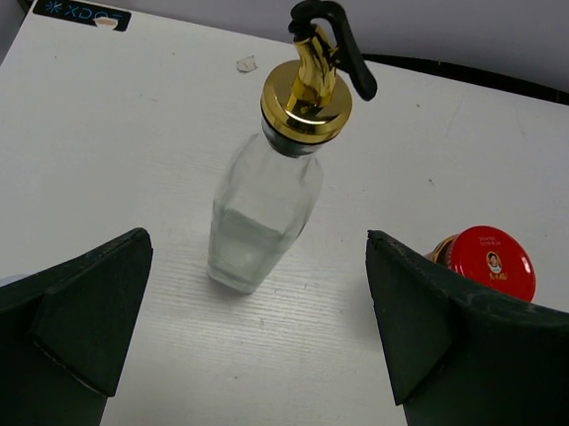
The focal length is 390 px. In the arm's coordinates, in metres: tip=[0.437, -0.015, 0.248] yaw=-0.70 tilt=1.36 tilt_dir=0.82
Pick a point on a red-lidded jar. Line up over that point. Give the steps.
Red-lidded jar: pixel (483, 254)
Spot straight below the gripper: (215, 325)
Gap right in the picture ≈ 0.180 m
Gap up in the picture ≈ 0.035 m
Picture right, in the arm's axes = (cos(yaw), sin(yaw)) = (cos(-0.70), sin(-0.70)) = (0.765, -0.644)
Picture up, in the arm's axes = (-sin(yaw), cos(yaw)) = (0.644, 0.765)
Move = gap right * picture right + gap up * picture up = 0.180 * (0.765, -0.644) + 0.035 * (0.644, 0.765) = (0.160, -0.089) m
Goal = tip + move = (0.437, -0.015) + (0.160, -0.089) = (0.597, -0.104) m
Distance to move = sqrt(0.160^2 + (-0.089)^2) = 0.183 m
Already lined up (within 0.02 m)? 0.183 >= 0.02, so no
